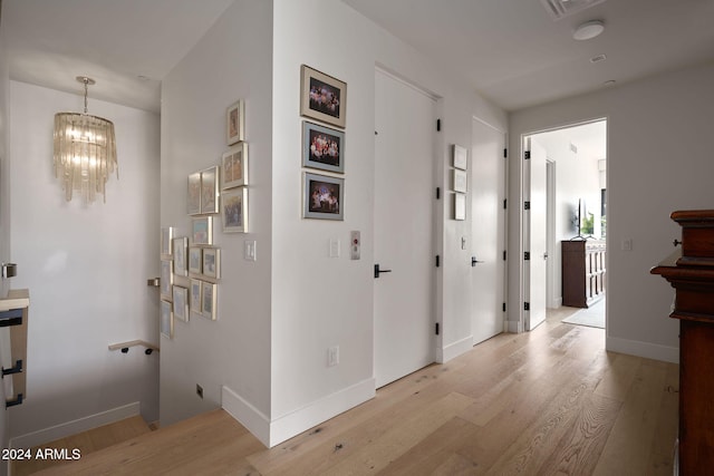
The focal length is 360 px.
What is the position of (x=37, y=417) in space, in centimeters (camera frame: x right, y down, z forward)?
(-294, 165, 330)

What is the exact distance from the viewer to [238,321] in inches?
87.9

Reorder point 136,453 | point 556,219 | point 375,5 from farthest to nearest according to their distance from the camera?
point 556,219
point 375,5
point 136,453

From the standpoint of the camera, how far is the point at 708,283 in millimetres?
907

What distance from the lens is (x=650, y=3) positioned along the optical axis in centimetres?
230

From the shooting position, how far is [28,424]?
326 centimetres

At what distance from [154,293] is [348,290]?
279 cm

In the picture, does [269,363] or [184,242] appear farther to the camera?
[184,242]

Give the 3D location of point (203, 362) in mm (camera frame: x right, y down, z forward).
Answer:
(-1126, 917, 2633)

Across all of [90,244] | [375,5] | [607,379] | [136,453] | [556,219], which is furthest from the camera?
[556,219]

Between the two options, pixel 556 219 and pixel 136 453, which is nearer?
pixel 136 453

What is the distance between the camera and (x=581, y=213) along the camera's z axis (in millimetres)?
6879

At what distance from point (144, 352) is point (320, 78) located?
3.53 metres

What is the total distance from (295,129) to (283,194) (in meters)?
0.38

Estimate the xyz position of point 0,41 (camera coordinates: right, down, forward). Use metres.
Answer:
(-2.18, -1.20, 2.20)

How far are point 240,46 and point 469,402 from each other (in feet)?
9.04

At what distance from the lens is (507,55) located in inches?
117

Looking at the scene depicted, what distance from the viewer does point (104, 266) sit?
3.71 m

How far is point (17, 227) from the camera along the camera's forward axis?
322 cm

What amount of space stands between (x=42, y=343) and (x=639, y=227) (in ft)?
18.8

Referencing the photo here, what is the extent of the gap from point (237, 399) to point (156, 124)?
3.32m

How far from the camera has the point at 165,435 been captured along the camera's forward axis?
202 cm

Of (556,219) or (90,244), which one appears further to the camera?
(556,219)
